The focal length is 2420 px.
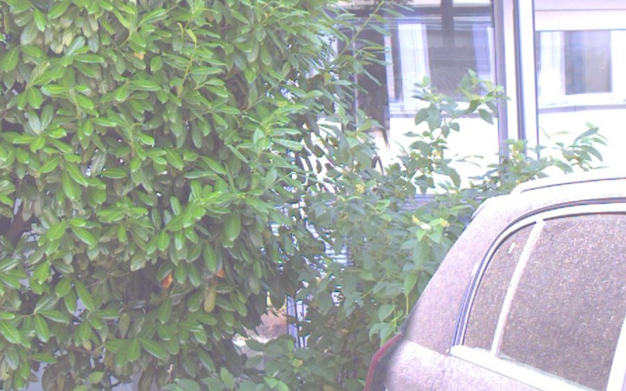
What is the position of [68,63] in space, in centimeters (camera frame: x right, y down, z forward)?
(-84, -45, 836)

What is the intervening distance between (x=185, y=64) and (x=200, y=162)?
348 millimetres

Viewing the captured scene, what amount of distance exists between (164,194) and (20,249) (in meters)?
0.55

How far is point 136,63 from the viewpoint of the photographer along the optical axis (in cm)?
836

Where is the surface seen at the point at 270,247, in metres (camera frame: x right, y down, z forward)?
(-0.15, 0.19, 8.63)

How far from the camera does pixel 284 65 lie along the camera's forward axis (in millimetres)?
8779

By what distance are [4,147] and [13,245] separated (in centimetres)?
194

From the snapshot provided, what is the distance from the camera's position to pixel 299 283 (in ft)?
30.8

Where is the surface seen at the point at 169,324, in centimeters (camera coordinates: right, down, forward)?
(-53, 48, 898)

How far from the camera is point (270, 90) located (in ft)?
28.9

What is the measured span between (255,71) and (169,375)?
1.18 meters

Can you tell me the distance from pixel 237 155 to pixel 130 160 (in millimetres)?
612

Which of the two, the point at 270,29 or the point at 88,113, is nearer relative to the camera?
the point at 88,113

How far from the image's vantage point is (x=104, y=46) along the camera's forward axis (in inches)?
327

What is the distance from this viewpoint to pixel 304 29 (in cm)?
879

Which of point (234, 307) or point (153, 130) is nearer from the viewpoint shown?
point (153, 130)

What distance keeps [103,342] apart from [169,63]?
1.04m

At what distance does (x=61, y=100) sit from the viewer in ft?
27.1

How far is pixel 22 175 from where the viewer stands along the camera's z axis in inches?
322

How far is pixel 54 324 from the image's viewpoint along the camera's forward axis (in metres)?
8.57
